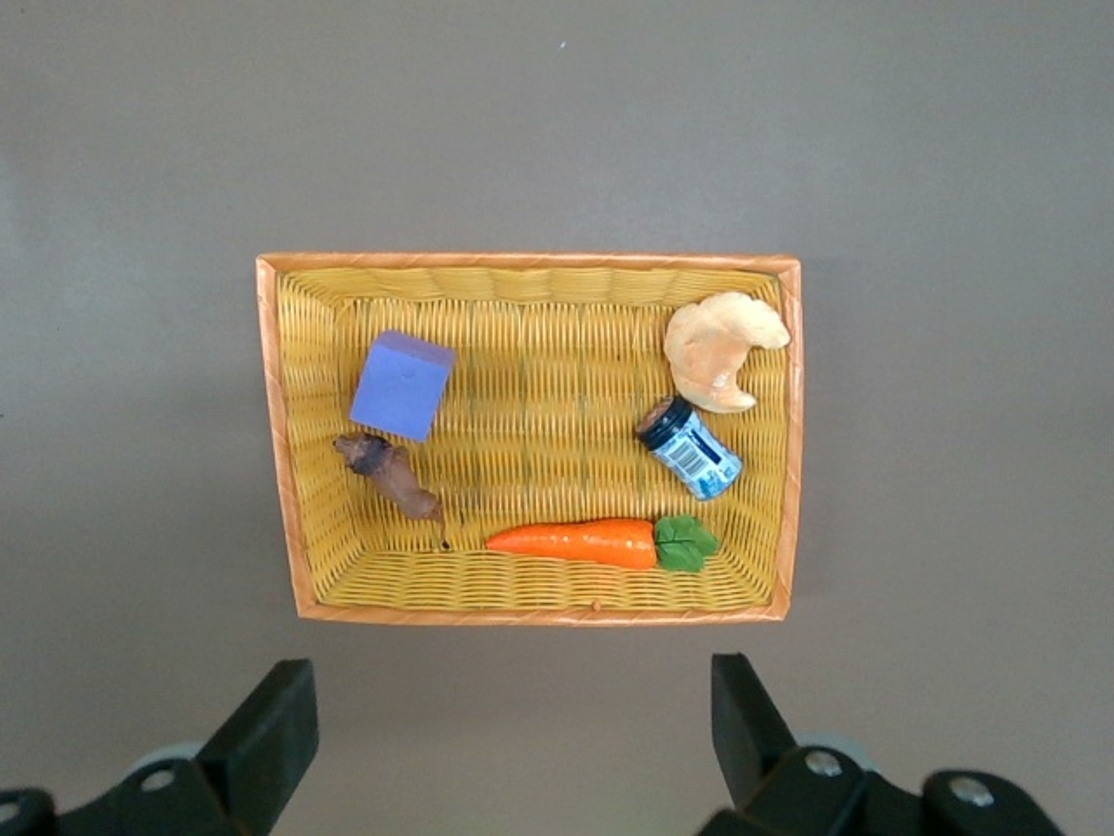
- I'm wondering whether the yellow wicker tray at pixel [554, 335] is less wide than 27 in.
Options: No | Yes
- Yes
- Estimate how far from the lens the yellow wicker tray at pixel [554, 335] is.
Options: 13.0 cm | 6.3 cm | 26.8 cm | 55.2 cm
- 55.2 cm
